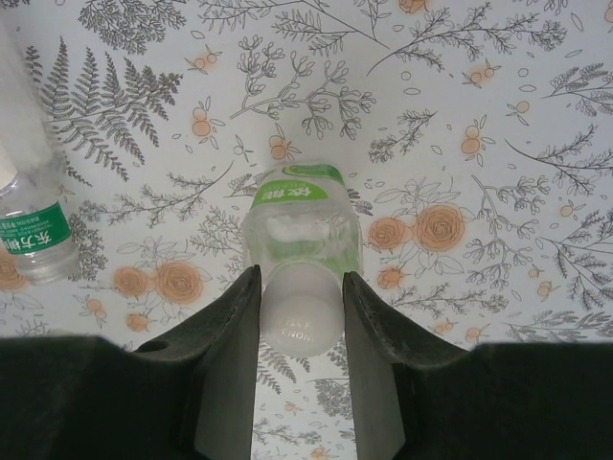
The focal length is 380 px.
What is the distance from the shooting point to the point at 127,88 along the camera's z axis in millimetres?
263

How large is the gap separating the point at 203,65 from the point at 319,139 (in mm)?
94

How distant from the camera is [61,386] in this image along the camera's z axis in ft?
0.107

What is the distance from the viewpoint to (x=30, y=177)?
0.802 ft

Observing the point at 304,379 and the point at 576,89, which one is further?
the point at 304,379

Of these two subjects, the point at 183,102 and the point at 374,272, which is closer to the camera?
the point at 183,102

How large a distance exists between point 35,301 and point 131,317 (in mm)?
83

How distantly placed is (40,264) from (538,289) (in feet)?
1.266

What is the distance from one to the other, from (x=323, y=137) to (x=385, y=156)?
4.8 cm

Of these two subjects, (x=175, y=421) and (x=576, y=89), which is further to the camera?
(x=576, y=89)

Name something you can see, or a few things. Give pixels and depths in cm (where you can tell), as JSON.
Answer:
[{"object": "whitish bottle cap", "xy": [302, 316], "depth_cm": 13.3}, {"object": "clear bottle", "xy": [34, 225]}, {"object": "short green bottle", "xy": [302, 225], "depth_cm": 16.3}]

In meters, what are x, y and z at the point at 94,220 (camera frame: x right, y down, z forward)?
(-0.170, -0.006, 0.297)

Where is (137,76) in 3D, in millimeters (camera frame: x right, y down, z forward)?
(-119, -106, 260)

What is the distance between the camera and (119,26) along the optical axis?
249mm

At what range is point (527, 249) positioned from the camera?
299 millimetres

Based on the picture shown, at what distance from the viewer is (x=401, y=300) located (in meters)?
0.316

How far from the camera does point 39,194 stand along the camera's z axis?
255 millimetres

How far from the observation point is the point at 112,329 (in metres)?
0.331
